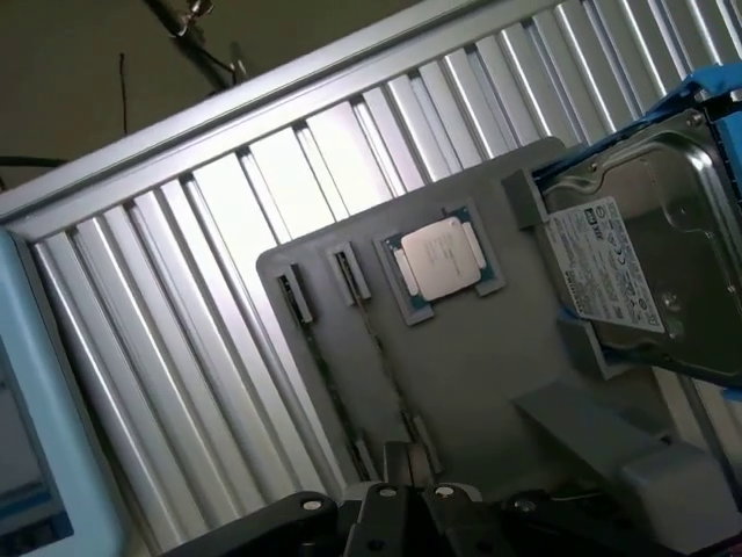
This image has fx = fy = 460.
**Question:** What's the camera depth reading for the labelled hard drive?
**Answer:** 18.0cm

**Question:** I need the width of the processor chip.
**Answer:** 3.7cm

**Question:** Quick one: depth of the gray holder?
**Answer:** 28.6cm

